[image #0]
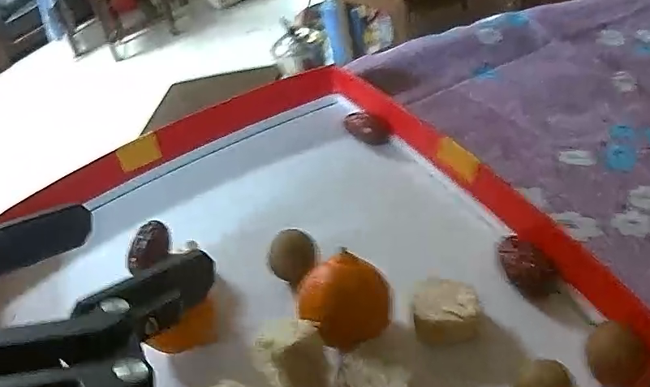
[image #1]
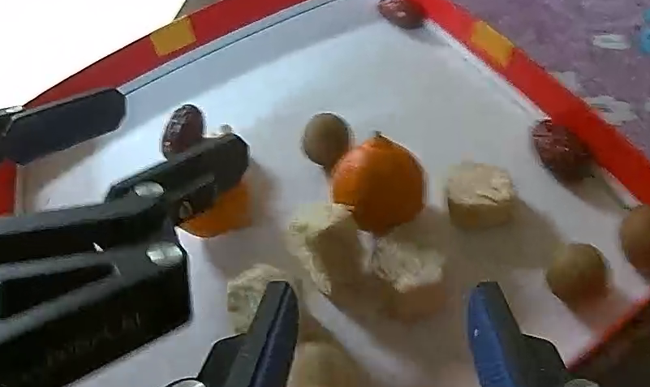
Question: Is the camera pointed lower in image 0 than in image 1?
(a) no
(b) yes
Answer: (a) no

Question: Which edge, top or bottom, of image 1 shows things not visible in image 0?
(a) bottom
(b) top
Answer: (a) bottom

